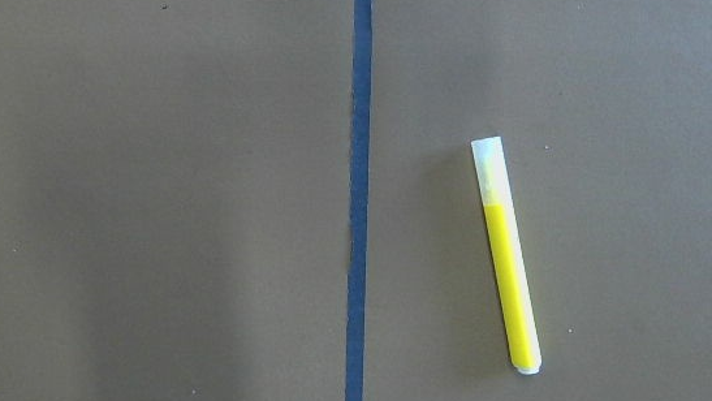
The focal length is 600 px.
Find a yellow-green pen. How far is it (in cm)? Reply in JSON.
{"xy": [487, 150], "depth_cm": 32.9}
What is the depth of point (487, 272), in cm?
33.8
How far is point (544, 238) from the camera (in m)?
0.336
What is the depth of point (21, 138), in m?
0.341
